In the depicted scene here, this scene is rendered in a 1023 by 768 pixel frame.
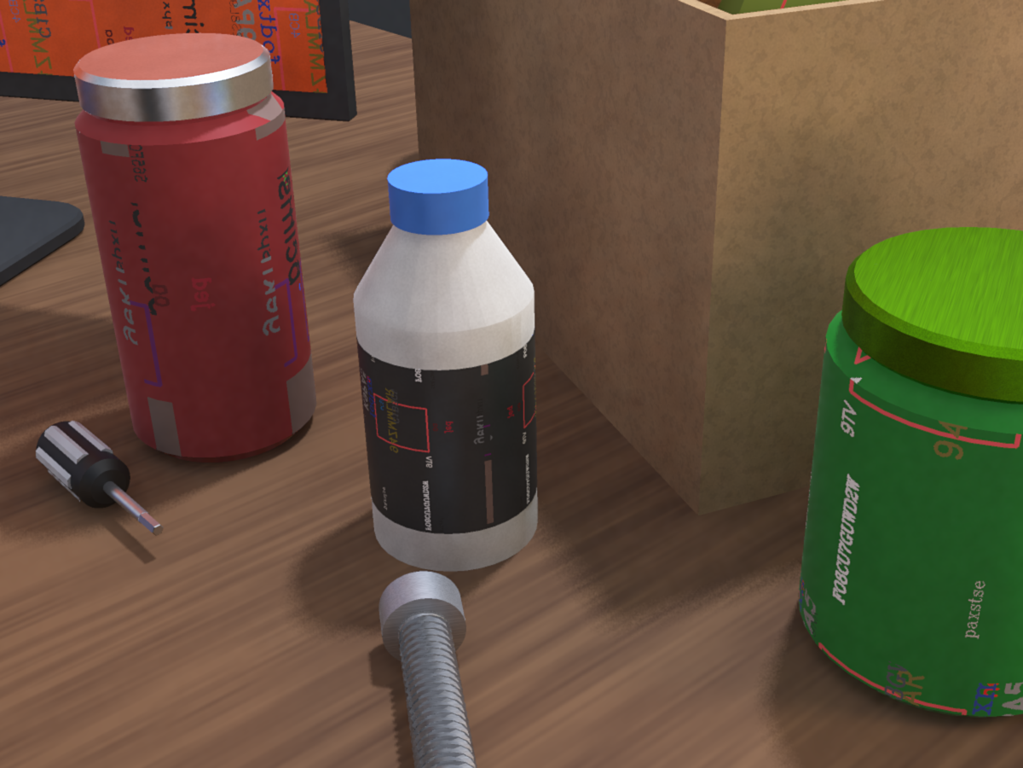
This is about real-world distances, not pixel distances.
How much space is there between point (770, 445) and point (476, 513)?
0.11m

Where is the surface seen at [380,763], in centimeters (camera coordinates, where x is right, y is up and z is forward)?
(-3.5, -10.3, 34.9)

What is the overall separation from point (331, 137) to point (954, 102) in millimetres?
492

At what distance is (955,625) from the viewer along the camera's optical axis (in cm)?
33.8

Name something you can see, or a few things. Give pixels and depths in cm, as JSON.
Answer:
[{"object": "jar", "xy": [198, 241], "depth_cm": 43.6}]

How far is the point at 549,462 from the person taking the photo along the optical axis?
47.9 centimetres

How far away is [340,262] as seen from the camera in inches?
25.49

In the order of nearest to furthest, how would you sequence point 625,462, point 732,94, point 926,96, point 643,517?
1. point 732,94
2. point 926,96
3. point 643,517
4. point 625,462

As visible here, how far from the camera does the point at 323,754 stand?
35.2cm

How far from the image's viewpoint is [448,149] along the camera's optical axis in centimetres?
62.4

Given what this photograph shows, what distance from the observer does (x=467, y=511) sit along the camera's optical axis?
1.350ft

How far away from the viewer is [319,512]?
0.45 metres

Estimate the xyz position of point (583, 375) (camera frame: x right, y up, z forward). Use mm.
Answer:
(29, 4, 520)

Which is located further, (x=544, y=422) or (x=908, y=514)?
(x=544, y=422)

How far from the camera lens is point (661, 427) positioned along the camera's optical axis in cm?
46.0

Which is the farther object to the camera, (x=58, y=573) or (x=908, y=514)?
(x=58, y=573)

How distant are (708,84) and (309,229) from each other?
34.8cm

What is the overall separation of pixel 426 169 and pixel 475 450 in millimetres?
88
